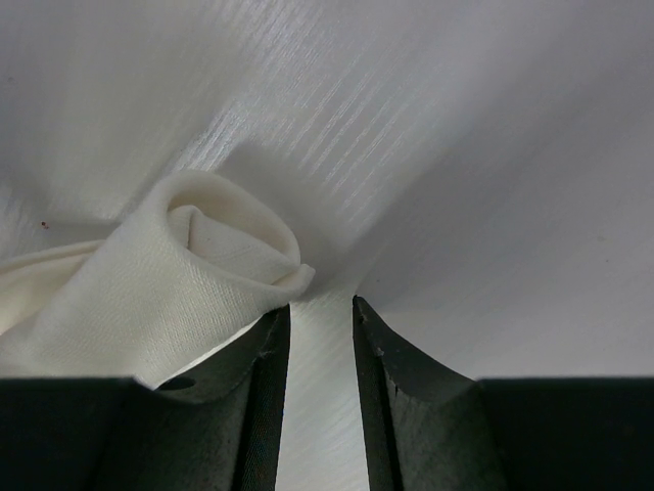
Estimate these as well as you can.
Q1. Please report the distance between the lens and the spot at 558,250. Round it. Tell me briefly.
A1. The spot at 558,250 is at a depth of 13 centimeters.

Q2. depth of the spot at 411,124
Round it. Answer in a sentence.
A2. From where the picture was taken, the spot at 411,124 is about 12 centimeters away.

Q3. The spot at 148,262 is how far from the camera? Round it. Answer in a sentence.
A3. From the look of it, the spot at 148,262 is 13 centimeters from the camera.

Q4. Please report the distance between the lens and the spot at 126,272. Round it. Answer in a sentence.
A4. The range from the camera to the spot at 126,272 is 13 centimeters.

Q5. Which one is deeper in the image, the spot at 297,42 or the spot at 252,177? Answer in a sentence.
A5. Of the spot at 252,177 and the spot at 297,42, the more distant from the viewpoint is the spot at 252,177.

Q6. What's the z-distance of the spot at 297,256 from the camera? Round it. Answer in a sentence.
A6. From the look of it, the spot at 297,256 is 14 centimeters from the camera.

